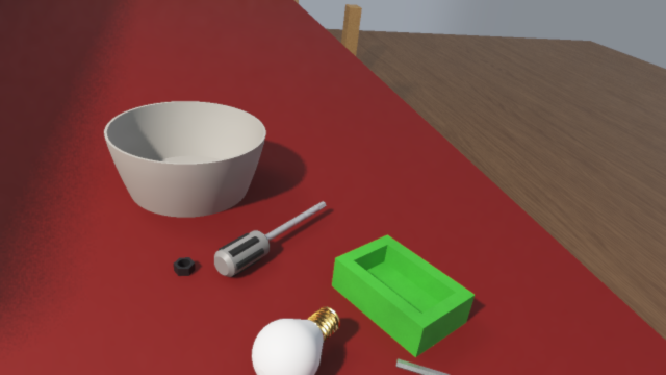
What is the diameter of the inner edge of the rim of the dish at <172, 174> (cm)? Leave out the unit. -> 13
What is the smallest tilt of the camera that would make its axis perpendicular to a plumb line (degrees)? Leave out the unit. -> 29
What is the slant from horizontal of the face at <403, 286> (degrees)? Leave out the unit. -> 0
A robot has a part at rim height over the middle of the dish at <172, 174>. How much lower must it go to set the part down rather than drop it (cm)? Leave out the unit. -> 5
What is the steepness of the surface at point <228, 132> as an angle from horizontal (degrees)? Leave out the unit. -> 75
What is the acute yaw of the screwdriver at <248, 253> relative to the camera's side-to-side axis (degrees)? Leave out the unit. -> 53
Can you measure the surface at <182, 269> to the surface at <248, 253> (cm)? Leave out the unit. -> 5
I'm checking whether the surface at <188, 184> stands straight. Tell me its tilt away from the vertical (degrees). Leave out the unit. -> 14
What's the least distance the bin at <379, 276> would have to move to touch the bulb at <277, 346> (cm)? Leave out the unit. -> 4
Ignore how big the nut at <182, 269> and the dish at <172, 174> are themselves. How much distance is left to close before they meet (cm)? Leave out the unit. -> 6
